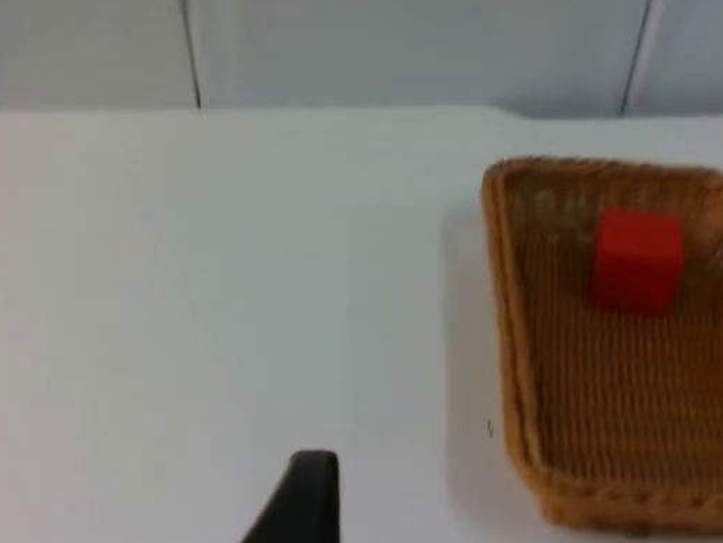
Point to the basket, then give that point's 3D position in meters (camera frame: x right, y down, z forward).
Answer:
[629,398], at (0.165, 0.078, 0.539)

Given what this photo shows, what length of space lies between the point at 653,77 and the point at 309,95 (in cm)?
32.3

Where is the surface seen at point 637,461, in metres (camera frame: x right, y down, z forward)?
(0.159, 0.109, 0.504)

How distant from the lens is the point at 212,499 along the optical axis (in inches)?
19.53

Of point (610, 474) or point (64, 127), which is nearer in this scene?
point (610, 474)

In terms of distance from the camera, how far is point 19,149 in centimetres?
76.5

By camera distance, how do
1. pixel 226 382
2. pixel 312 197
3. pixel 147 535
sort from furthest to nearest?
pixel 312 197 > pixel 226 382 > pixel 147 535

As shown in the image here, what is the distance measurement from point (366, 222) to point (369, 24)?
19.7cm

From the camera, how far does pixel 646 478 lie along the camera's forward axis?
0.49 metres

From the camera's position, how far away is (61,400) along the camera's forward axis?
549mm

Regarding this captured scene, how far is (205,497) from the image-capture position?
49.8 centimetres

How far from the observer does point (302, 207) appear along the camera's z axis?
70.4 centimetres

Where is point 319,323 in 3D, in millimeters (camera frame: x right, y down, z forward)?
(-29, 36, 604)

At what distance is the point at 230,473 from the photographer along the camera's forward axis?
510 mm

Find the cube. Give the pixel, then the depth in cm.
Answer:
(638, 259), 56.1 cm

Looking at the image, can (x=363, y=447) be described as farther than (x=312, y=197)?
No

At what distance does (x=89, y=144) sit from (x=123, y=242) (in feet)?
0.48

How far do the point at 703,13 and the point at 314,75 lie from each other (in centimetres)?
35.1

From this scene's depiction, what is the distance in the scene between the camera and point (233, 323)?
60.4 cm
